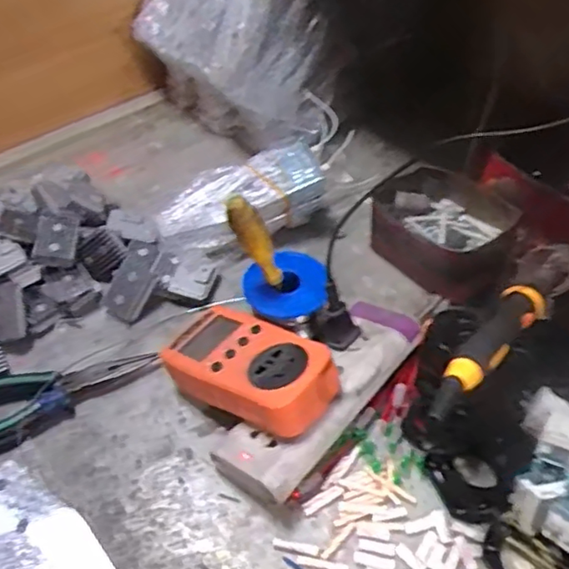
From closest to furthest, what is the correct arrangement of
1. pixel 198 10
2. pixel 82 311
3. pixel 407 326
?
pixel 407 326 < pixel 82 311 < pixel 198 10

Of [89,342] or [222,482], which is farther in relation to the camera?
[89,342]

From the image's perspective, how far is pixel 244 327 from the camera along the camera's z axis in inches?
16.96

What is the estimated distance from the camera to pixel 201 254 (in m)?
0.526

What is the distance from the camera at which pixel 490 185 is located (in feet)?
1.696

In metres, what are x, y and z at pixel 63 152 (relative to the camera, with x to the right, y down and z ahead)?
(-0.241, -0.144, 0.653)

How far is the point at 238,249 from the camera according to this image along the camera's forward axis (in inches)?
21.56

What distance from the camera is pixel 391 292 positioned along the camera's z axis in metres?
0.527

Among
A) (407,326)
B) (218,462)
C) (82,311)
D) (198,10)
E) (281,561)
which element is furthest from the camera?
(198,10)

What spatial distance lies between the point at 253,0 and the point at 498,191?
29.5 centimetres

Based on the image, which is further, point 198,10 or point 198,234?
point 198,10

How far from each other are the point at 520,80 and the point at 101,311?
398 millimetres

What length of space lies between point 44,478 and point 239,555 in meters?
0.134

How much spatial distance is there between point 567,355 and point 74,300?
0.388 m

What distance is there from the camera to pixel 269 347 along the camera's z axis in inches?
16.17

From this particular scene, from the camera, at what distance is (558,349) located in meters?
0.448

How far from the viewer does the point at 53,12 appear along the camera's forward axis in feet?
1.910

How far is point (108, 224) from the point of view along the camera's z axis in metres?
0.548

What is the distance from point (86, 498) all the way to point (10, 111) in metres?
0.505

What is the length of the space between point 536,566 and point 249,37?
1.613 ft

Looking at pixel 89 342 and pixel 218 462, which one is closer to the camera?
pixel 218 462

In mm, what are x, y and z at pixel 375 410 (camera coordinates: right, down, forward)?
(65, 90, 431)

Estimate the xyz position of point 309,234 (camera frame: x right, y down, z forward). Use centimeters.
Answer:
(2.4, -4.8, 57.4)
